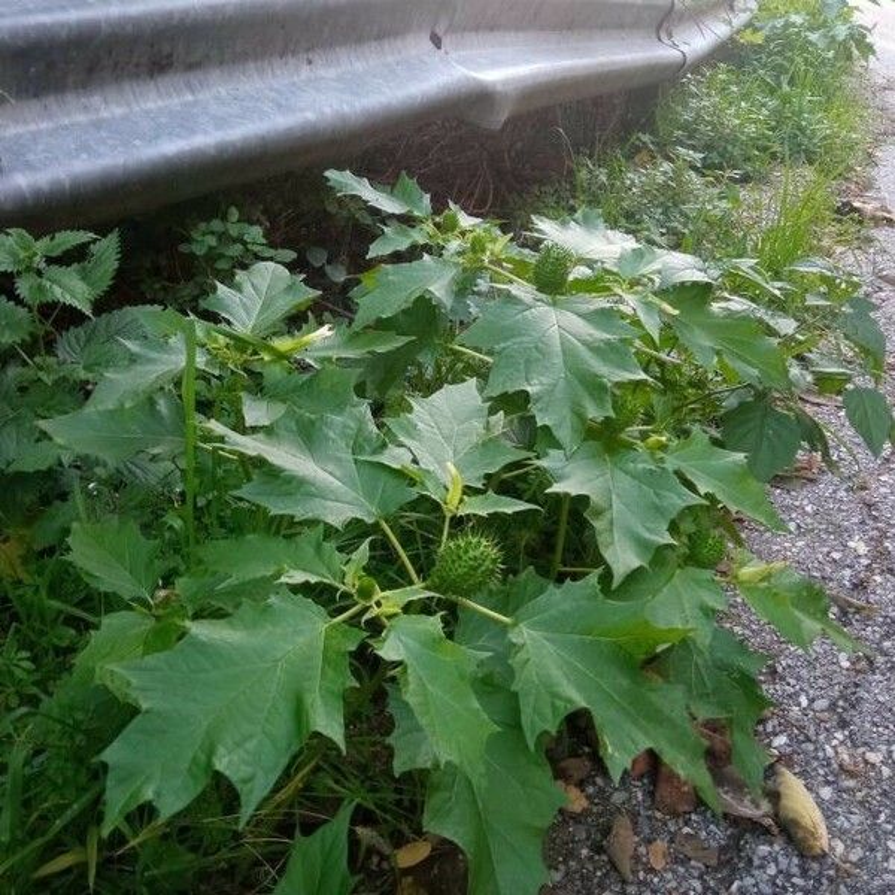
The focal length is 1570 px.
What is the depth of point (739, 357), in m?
1.080
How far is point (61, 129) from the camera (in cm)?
111.2
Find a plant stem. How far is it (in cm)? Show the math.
Position in the image: (190, 436)
Opposite edges: (190, 319), (190, 558)
Size in pixels = 558 - 319 = 239 px
Real size ≈ 14.4 cm
Distance from the camera = focal length × real size / size in pixels = 1570 × 14.4 / 239 = 94.6 cm
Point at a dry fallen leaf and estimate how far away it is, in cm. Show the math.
Position in the image: (800, 815)
Opposite edges: (777, 765), (818, 855)
Size in pixels = √((818 - 777)² + (855 - 765)²) = 99 px
Real size ≈ 6.2 cm
Distance from the camera = focal length × real size / size in pixels = 1570 × 6.2 / 99 = 98.3 cm
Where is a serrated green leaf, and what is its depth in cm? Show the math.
Position in the image: (230, 707)
Opposite edges: (108, 794), (346, 627)
Size in pixels = √((346 - 108)² + (794 - 627)²) = 291 px
Real size ≈ 14.1 cm
Distance from the camera = focal length × real size / size in pixels = 1570 × 14.1 / 291 = 76.1 cm
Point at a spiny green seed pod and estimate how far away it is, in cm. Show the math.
Position in the image: (466, 566)
Opposite edges: (430, 586), (497, 546)
Size in pixels = √((497 - 430)² + (586 - 546)²) = 78 px
Real size ≈ 4.4 cm
Distance from the camera = focal length × real size / size in pixels = 1570 × 4.4 / 78 = 88.6 cm
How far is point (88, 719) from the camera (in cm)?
89.3
